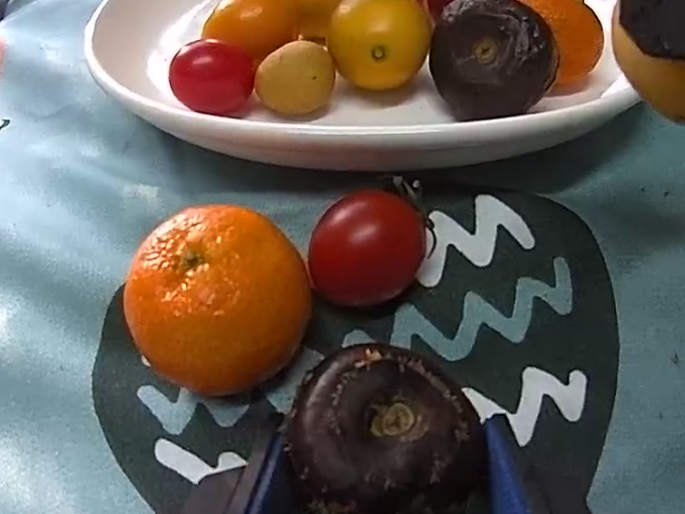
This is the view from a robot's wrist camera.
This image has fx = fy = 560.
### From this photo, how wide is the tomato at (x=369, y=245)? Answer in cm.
2.8 centimeters.

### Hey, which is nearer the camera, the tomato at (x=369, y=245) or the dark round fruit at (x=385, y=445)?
The dark round fruit.

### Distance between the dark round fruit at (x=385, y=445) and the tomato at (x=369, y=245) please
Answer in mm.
50 millimeters.

